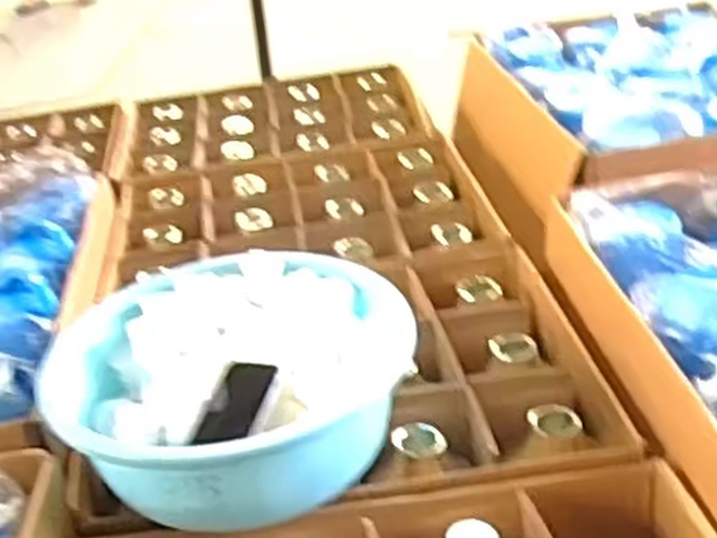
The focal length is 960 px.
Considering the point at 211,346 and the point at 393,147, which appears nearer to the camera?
the point at 211,346

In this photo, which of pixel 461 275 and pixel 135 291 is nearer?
pixel 135 291

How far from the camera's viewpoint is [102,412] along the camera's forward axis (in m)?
0.991

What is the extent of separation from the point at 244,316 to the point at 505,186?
2.473ft

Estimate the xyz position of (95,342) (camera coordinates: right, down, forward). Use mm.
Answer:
(-283, 79, 1027)

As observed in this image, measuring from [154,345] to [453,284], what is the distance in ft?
1.404

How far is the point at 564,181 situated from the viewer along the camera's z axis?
4.648 feet

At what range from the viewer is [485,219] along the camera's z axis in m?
1.476

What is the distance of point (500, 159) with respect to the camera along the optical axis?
1706 millimetres

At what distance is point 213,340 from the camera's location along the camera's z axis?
105.8 centimetres

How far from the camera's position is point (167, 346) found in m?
1.051

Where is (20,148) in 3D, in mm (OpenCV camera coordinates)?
(-720, -257, 2036)

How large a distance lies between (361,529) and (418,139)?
0.983m

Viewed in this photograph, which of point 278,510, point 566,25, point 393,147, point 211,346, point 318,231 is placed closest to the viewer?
point 278,510

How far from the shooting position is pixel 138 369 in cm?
103.2

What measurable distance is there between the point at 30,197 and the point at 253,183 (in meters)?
0.383

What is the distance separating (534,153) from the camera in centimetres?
155.3

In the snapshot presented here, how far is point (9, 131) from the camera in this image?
2.068m

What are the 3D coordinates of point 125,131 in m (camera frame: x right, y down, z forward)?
(-0.492, -0.289, 2.023)

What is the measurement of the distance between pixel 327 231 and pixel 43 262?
1.395 feet

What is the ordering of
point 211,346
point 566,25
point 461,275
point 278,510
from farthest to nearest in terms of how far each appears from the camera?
point 566,25
point 461,275
point 211,346
point 278,510

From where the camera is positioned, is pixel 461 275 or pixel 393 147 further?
pixel 393 147

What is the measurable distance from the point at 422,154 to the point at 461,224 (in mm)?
304
